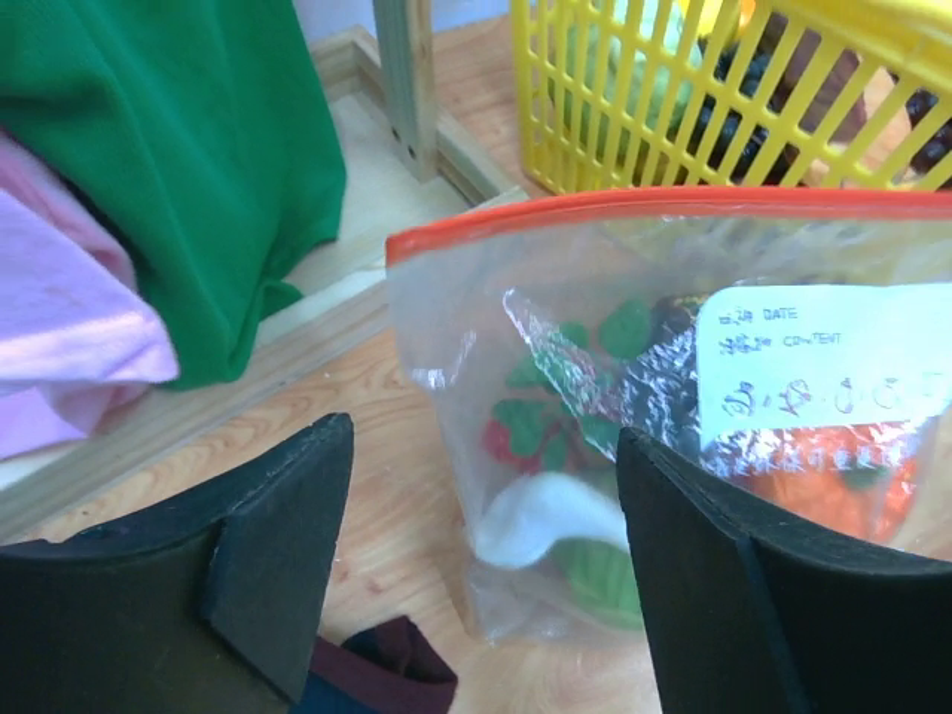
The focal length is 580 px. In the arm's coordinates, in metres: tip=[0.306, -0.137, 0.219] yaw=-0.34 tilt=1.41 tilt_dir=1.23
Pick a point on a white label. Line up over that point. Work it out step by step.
White label: at (792, 356)
Where the gripper would land: (486, 581)
Offset right in the picture ≈ 0.110 m
Offset up in the picture ≈ 0.051 m
Picture right, in the arm's axes = (cos(yaw), sin(yaw)) = (cos(-0.34), sin(-0.34)) = (0.943, -0.333)
Picture up, in the arm's axes = (-sin(yaw), cos(yaw)) = (0.333, 0.943)
Move = offset right × picture right + offset up × picture up = 0.110 × (0.943, -0.333) + 0.051 × (0.333, 0.943) = (0.121, 0.011) m
Goal = tip + move = (0.306, -0.137) + (0.121, 0.011) = (0.427, -0.126) m
Length of the move = √(0.121² + 0.011²) = 0.121 m
Lined up before the move (within 0.02 m)? 0.121 ≥ 0.02, so no
